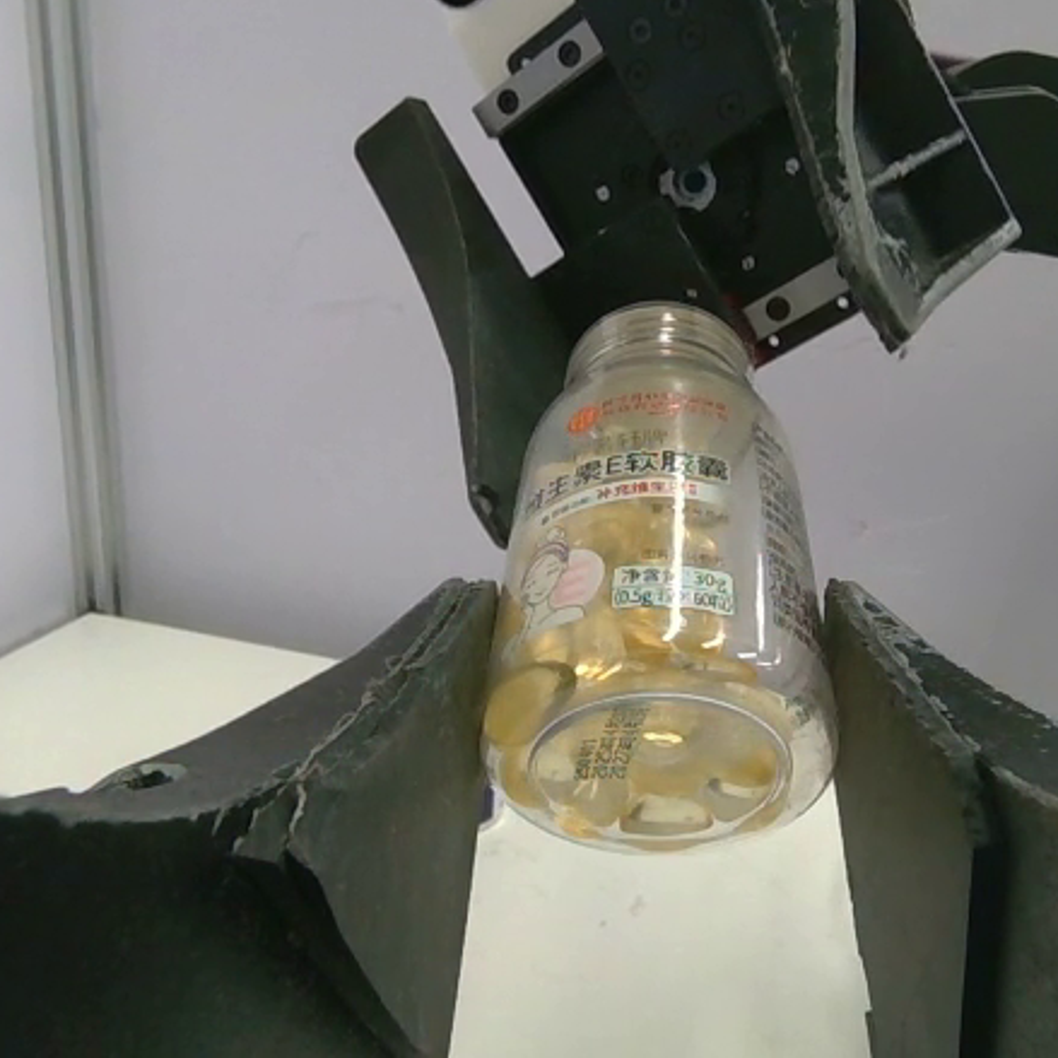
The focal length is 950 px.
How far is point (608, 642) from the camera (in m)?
0.12
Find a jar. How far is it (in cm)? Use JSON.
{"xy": [656, 719], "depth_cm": 11.7}
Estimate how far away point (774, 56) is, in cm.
17.6
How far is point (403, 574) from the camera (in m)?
0.79
